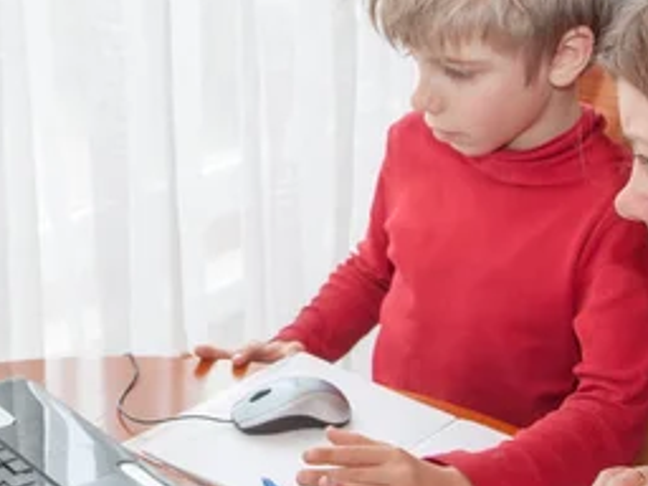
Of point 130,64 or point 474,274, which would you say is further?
point 130,64

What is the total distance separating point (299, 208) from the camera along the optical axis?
7.45ft

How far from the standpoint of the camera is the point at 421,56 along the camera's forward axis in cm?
149

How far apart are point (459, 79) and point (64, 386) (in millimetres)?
476

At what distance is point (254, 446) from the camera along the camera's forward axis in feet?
4.09

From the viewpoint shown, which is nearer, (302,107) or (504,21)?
(504,21)

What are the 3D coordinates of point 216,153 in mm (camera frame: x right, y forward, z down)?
(-153, 2166, -128)

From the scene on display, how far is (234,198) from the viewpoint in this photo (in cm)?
224

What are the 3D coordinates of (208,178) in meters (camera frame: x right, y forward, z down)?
(-0.17, 2.18, -0.09)

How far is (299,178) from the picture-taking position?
2.27 m

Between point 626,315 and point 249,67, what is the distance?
851mm

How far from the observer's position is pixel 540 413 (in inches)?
61.9

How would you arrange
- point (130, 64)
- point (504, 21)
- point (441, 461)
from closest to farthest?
point (441, 461)
point (504, 21)
point (130, 64)

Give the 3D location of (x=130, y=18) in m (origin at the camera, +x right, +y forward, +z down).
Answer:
(-0.25, 1.93, -0.29)

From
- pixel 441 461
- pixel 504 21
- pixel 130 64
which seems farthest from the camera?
pixel 130 64

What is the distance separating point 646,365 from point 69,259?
0.86 metres

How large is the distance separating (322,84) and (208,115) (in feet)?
0.69

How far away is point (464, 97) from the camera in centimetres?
147

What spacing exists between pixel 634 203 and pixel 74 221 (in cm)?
95

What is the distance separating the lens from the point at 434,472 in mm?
1156

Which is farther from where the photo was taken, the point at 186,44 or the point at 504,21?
the point at 186,44

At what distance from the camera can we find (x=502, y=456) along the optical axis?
121 centimetres

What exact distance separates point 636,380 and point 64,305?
2.89 feet
